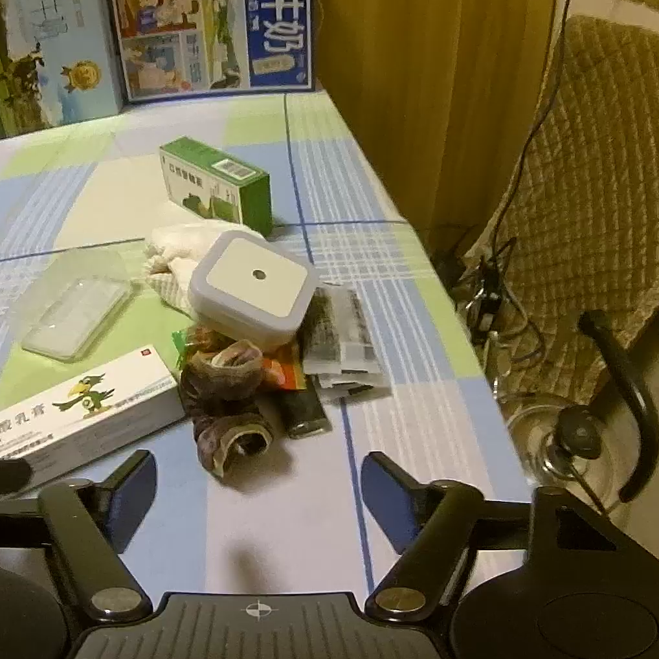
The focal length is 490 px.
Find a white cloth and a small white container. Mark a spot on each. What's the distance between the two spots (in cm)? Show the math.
White cloth: pixel (174, 251), depth ≈ 30.6 cm
Small white container: pixel (250, 292), depth ≈ 26.5 cm
Offset across the image ≈ 5.9 cm
Depth offset = 30.6 - 26.5 = 4.1 cm
Total distance = √(offset across the image² + depth offset²) = √(5.9² + 4.1²) = 7.2 cm
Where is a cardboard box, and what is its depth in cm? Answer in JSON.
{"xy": [91, 415], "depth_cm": 24.1}
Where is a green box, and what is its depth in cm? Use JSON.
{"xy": [213, 184], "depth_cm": 36.8}
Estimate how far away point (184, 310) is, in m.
0.326
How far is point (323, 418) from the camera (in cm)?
25.5
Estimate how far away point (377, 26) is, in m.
0.655
